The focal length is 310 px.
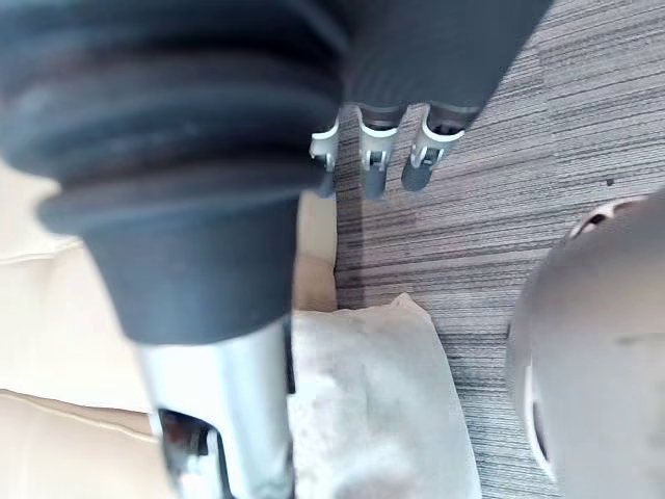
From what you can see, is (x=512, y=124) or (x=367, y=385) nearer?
(x=367, y=385)

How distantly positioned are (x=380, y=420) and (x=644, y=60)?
2.214 feet

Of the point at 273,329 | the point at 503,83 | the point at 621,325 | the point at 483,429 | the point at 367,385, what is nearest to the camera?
the point at 273,329

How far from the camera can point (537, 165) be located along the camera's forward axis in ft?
1.709

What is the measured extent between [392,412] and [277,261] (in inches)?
10.93

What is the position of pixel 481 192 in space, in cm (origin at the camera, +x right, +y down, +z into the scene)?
(27.8, -12.2, 55.3)

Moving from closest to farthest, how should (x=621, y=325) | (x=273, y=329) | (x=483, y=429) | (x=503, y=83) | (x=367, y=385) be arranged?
(x=273, y=329), (x=621, y=325), (x=367, y=385), (x=483, y=429), (x=503, y=83)

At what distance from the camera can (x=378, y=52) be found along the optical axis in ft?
0.201

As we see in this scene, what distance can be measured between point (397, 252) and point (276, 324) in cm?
56.1

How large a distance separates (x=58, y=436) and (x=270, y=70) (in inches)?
20.94

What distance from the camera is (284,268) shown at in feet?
0.202

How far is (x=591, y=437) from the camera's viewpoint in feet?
0.300

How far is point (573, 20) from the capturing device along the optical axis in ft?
1.746

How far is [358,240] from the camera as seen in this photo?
25.29 inches

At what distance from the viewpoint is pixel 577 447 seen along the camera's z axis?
96 millimetres

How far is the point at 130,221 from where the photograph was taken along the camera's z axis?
0.048 metres

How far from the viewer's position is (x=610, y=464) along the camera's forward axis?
8.5 centimetres

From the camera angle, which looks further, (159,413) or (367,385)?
(367,385)

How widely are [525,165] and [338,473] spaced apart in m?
0.543

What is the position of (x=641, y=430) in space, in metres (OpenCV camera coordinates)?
(0.081, 0.043, 0.078)

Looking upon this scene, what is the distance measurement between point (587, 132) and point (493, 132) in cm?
13.7

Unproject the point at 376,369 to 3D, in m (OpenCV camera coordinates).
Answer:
(0.049, 0.100, 0.292)

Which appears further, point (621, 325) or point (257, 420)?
point (621, 325)
